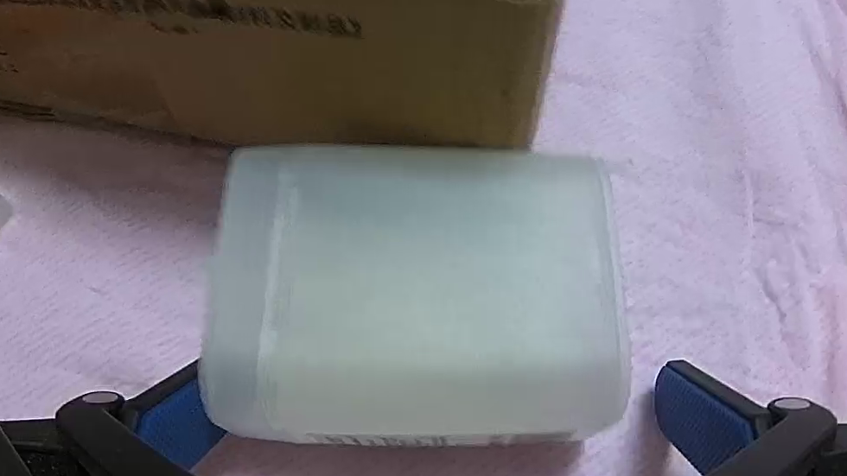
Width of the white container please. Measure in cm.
Side to side, the width of the white container is about 7.6 cm.

